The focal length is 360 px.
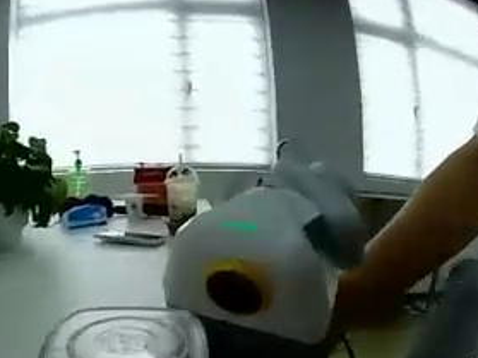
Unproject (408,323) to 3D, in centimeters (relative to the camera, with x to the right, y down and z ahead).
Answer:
(125.3, 87.9, 221.6)

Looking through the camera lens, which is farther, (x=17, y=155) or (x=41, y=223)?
(x=41, y=223)

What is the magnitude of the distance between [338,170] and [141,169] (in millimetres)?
1547

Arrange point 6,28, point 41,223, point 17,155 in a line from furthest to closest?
1. point 6,28
2. point 41,223
3. point 17,155

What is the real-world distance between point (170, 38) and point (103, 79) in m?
0.533

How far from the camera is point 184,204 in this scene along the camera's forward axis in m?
0.942

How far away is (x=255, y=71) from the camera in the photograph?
2460 millimetres

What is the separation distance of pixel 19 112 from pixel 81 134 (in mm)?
478

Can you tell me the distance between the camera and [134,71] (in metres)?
2.299

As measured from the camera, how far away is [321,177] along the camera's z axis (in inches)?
6.23

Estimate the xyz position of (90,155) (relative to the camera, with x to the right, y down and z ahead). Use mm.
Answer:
(-961, -182, 2252)

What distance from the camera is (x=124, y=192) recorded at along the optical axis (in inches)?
89.24

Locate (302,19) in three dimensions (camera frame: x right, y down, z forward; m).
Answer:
(0.518, -1.144, 2.418)

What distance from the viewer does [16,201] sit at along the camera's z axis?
70.8 centimetres

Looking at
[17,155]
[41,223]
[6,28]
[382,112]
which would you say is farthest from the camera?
[382,112]

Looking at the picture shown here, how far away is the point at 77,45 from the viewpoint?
2209 millimetres

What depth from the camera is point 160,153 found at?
2362 millimetres

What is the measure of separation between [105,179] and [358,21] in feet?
7.298

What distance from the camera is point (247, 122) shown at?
8.077ft

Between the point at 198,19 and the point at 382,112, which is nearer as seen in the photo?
the point at 198,19

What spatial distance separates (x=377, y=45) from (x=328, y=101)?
2.341 feet

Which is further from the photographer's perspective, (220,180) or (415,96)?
(415,96)

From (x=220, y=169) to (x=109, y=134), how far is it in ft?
2.501
